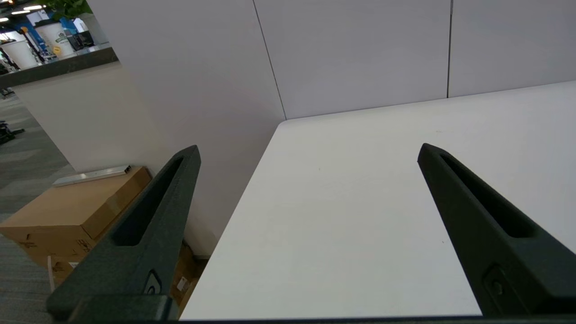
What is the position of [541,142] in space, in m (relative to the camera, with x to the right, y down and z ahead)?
(0.409, -0.038, 0.472)

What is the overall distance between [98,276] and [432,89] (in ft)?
2.45

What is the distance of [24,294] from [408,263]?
7.137 ft

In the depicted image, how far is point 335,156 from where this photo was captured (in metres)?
0.58

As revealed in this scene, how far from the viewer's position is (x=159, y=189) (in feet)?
0.31

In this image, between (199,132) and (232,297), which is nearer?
(232,297)

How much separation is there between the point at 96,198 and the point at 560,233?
3.828ft

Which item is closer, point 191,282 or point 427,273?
point 427,273

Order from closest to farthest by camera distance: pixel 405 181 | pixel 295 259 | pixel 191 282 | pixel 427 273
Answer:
pixel 427 273 → pixel 295 259 → pixel 405 181 → pixel 191 282

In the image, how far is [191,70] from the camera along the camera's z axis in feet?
2.52

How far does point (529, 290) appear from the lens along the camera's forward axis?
64 millimetres

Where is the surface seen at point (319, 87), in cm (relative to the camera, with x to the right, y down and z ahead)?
(7.0, -19.8, 73.0)

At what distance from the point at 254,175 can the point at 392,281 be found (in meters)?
0.34

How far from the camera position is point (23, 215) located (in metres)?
1.00

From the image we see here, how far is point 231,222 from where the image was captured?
0.49 m

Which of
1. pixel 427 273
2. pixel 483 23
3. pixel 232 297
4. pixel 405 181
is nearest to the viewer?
pixel 427 273

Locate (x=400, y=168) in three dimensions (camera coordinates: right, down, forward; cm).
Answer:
(18.8, 0.4, 50.3)

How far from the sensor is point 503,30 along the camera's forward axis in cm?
58.4

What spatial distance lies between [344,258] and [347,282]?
3.6 cm

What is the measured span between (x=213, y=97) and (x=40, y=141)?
5.01 metres

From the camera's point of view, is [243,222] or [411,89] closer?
[243,222]

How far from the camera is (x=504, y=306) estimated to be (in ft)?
0.24

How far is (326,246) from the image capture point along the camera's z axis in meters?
0.40
